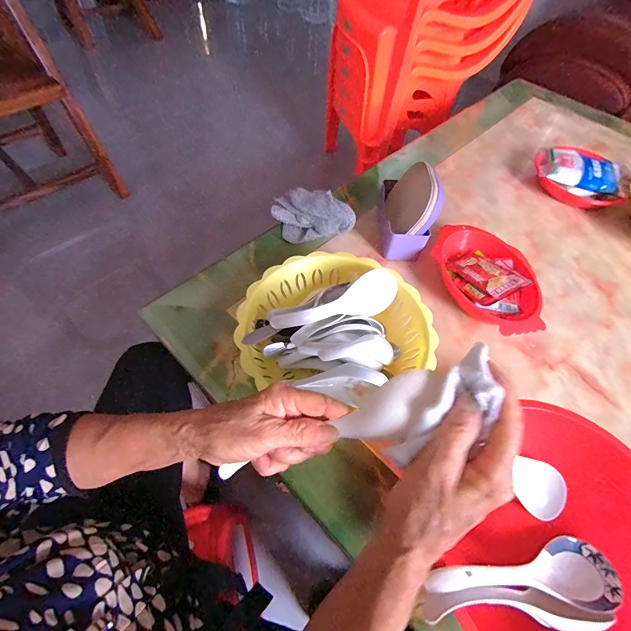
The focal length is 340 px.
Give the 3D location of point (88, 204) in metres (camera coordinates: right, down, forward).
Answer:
(-0.914, -0.447, 1.374)

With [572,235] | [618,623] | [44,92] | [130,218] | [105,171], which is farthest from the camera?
[130,218]

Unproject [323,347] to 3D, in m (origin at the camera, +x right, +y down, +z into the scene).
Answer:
(0.009, 0.039, 0.413)

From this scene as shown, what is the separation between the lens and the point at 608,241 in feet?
2.16

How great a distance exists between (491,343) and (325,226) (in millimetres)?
327

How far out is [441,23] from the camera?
94.7 centimetres

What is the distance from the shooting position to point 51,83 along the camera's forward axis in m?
1.04

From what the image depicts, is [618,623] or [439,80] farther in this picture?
[439,80]

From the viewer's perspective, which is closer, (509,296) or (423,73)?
(509,296)

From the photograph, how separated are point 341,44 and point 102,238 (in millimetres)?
1200

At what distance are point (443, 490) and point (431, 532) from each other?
26 millimetres

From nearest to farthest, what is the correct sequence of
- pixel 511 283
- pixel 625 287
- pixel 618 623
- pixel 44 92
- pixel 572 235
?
pixel 618 623 < pixel 511 283 < pixel 625 287 < pixel 572 235 < pixel 44 92

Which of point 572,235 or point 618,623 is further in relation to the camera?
point 572,235

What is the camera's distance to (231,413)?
0.854 ft

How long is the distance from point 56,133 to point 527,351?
6.425 ft

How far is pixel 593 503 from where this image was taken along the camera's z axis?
1.116 feet

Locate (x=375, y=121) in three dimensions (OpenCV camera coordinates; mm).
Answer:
(206, -668, 1176)

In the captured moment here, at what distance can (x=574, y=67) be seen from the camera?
1258 millimetres

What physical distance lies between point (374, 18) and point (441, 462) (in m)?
1.46

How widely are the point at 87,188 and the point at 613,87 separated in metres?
1.98

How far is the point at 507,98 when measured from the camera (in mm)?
1007

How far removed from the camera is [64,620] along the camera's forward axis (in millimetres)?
224

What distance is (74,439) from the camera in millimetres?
283
